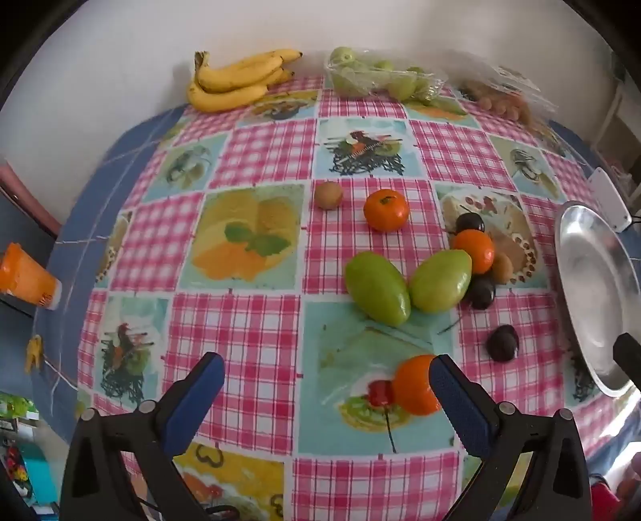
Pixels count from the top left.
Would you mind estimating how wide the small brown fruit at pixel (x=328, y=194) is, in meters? 0.026 meters
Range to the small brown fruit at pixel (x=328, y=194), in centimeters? 21.3 centimeters
